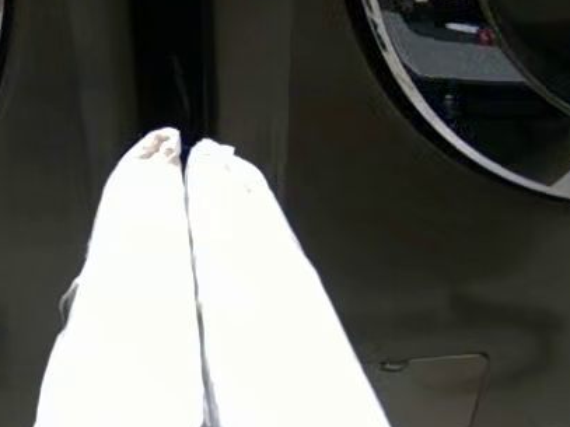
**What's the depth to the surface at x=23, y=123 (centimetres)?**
Around 58.7 centimetres.

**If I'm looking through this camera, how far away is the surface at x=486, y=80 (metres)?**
Looks like 0.628 metres.

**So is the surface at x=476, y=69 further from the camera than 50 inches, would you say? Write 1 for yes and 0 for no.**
0

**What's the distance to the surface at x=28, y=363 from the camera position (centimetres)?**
It's about 72.3 centimetres away.

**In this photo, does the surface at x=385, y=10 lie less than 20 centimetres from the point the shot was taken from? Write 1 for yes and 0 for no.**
0

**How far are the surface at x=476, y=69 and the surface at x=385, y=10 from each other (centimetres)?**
Approximately 7.9 centimetres.

